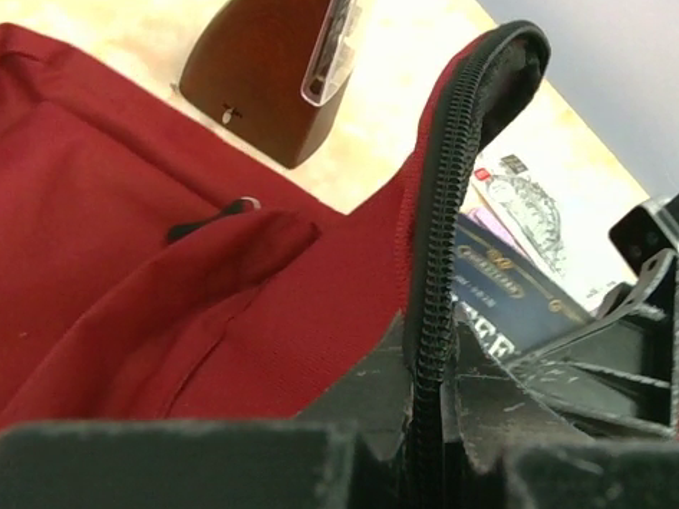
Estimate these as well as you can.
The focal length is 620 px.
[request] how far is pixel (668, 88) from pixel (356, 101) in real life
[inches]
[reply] 15.2 in
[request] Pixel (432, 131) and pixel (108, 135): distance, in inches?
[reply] 13.5 in
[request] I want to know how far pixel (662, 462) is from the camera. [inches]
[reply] 1.2 in
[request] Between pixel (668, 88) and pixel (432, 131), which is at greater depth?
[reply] Pixel (668, 88)
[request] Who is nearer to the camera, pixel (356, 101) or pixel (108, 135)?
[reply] Pixel (108, 135)
